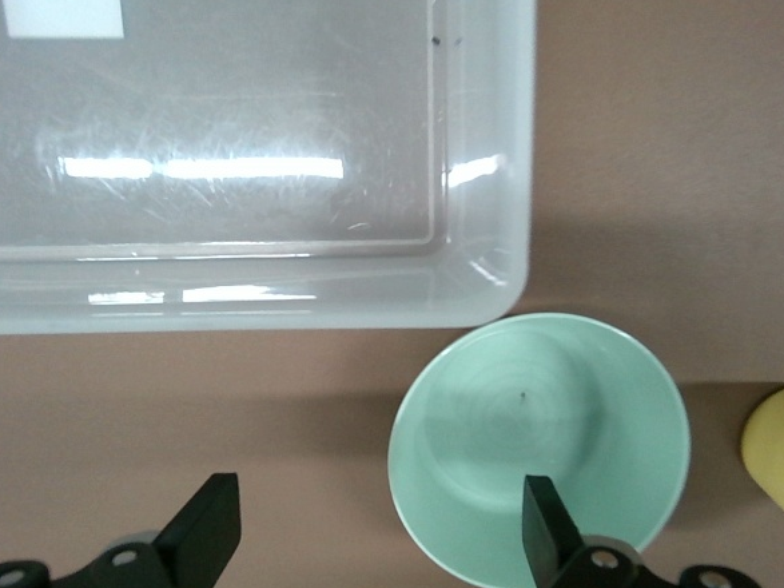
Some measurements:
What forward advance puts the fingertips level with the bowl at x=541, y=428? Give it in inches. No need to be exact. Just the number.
3
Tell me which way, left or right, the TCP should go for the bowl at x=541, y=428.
right
